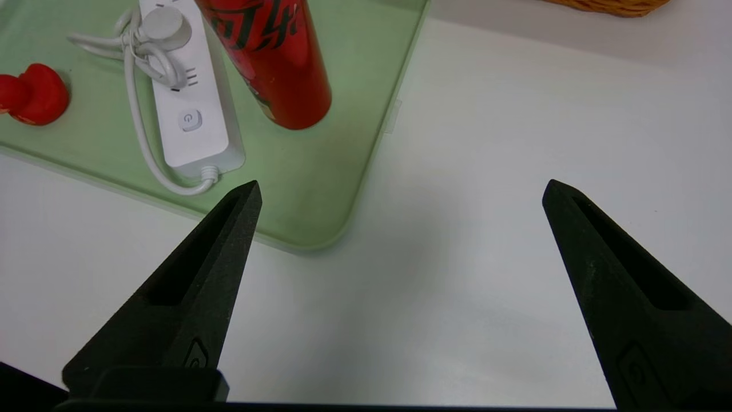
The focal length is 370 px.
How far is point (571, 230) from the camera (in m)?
0.10
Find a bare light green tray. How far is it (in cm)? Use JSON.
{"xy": [306, 163], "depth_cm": 28.6}
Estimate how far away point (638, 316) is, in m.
0.07
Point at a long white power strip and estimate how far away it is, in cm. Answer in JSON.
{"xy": [163, 40], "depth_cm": 27.5}
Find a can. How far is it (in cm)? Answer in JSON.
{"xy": [263, 27], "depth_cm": 18.8}
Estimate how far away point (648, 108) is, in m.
0.28
